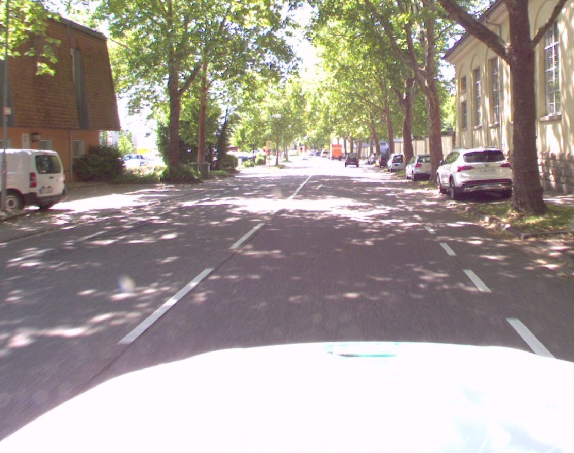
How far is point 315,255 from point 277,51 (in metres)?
23.7

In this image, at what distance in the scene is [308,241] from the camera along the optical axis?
8828 millimetres

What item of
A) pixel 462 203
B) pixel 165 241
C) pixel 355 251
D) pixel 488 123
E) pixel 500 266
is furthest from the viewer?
pixel 488 123

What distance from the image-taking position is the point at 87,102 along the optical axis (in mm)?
26792

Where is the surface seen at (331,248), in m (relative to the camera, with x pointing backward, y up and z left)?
(-8.16, -0.33, -0.78)

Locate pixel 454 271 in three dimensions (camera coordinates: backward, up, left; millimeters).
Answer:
(-6419, -574, -2213)

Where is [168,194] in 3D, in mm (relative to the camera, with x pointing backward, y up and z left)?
(-21592, 1388, 4699)

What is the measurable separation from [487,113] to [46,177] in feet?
64.6

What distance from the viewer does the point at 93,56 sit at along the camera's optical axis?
2767 centimetres

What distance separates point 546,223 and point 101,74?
2566 centimetres

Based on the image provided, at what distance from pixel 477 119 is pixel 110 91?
21.1m

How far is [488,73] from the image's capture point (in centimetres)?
2352

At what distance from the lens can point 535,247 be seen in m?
7.69

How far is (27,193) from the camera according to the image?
14.8 metres

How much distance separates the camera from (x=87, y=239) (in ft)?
34.0

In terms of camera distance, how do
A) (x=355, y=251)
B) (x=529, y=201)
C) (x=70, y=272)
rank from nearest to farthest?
(x=70, y=272)
(x=355, y=251)
(x=529, y=201)

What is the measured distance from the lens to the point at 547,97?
16723 mm

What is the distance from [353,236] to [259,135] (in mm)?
57220

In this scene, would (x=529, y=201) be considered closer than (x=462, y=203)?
Yes

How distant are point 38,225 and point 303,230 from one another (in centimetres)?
671

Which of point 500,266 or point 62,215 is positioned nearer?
point 500,266

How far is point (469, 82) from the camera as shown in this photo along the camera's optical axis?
27.4 metres

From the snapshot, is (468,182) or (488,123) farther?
(488,123)
